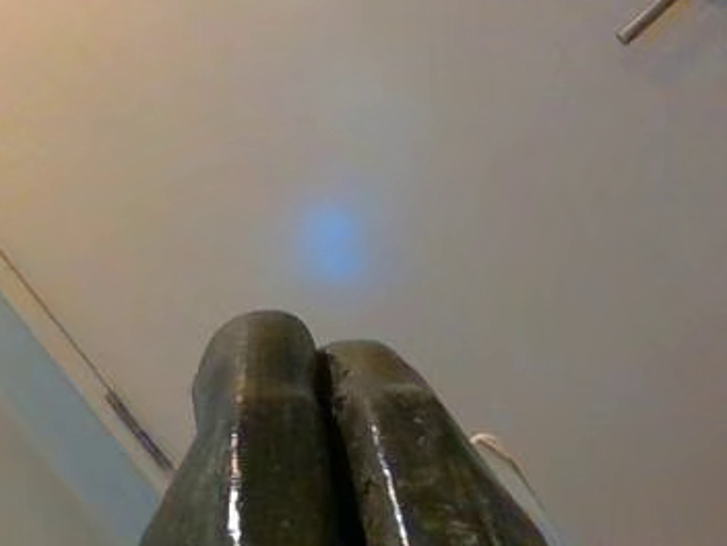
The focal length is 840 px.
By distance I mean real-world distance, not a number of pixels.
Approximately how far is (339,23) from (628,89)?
1.045 ft

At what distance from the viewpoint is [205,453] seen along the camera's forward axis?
69mm

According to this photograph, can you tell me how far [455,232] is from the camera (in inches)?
37.93

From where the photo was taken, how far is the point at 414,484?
6.4 centimetres

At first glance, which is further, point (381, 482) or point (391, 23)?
point (391, 23)

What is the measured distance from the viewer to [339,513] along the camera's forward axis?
66mm

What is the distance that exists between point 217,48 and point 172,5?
7.9cm

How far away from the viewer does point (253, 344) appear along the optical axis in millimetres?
82

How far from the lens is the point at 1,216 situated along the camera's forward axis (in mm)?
1056

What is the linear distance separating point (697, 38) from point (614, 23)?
80mm

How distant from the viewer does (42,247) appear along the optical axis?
1052mm

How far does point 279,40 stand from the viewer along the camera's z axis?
0.986 metres

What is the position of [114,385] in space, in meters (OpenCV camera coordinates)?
(-0.322, 0.145, 1.048)

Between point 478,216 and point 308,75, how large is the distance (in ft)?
0.829

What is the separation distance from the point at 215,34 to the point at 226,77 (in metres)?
0.052

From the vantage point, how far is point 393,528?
0.204ft

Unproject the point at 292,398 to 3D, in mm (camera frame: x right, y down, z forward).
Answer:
(-6, 11, 73)

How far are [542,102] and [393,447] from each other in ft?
3.002

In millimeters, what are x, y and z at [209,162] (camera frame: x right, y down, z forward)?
(-187, -134, 1010)
